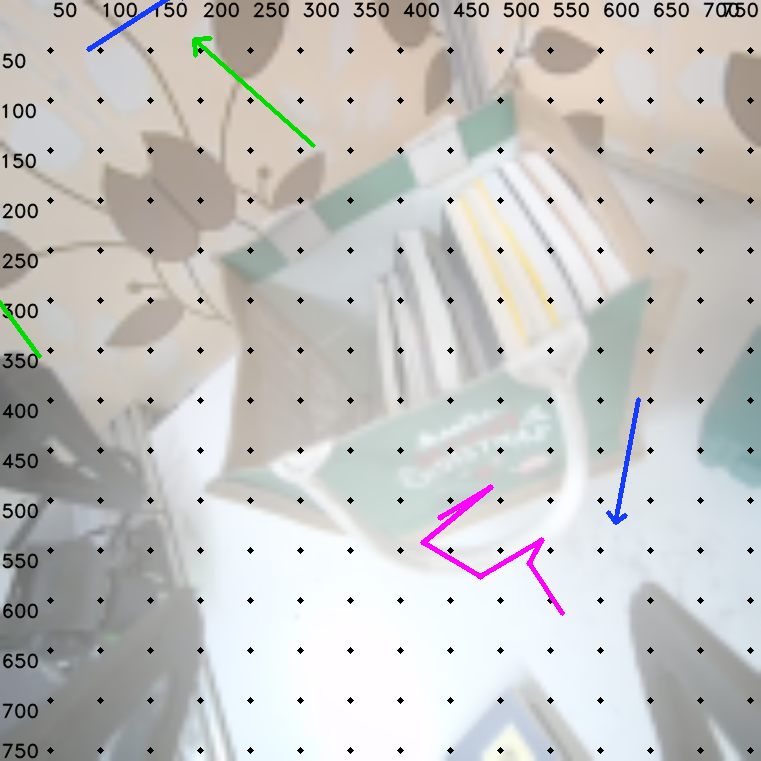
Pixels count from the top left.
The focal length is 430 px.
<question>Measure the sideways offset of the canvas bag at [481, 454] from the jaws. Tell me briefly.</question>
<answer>0.046 meters right, more or less.</answer>
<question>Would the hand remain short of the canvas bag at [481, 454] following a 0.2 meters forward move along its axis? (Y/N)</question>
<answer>N</answer>
